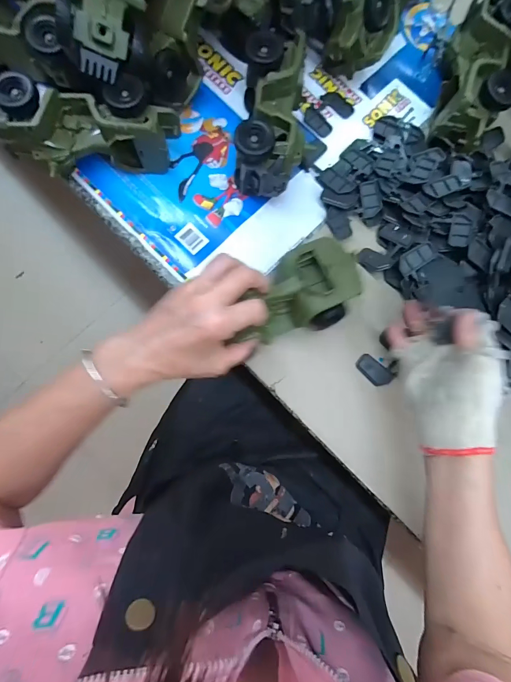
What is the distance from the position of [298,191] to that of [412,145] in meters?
0.171

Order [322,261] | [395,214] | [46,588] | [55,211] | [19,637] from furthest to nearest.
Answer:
[55,211] → [395,214] → [322,261] → [46,588] → [19,637]

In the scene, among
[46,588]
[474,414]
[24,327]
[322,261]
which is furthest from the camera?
[24,327]

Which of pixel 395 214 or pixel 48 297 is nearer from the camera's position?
pixel 395 214

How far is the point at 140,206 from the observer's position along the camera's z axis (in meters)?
0.425

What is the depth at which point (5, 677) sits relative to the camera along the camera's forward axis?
0.154m

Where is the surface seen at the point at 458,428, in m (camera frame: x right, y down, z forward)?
(0.183, 0.078, 0.306)

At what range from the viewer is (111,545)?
0.230 m

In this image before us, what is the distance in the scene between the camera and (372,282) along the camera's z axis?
1.409 feet

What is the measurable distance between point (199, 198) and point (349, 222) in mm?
192

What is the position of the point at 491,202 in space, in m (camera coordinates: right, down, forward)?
(0.275, -0.161, 0.394)

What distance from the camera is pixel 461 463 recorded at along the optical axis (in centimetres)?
30.3

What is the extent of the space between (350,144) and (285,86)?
11.3cm

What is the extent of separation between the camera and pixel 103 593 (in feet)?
0.641

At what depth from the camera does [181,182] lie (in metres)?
0.428

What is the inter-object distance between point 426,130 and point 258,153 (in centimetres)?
26.4

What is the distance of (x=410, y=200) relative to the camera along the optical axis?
412 mm

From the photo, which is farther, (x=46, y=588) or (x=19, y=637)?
(x=46, y=588)

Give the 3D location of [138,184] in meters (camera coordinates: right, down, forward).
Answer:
(-0.147, -0.197, 0.427)

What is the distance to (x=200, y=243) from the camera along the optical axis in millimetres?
423

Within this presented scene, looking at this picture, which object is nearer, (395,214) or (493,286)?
(493,286)

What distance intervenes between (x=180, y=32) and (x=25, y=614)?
52.1cm

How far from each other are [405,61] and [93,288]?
1992 millimetres
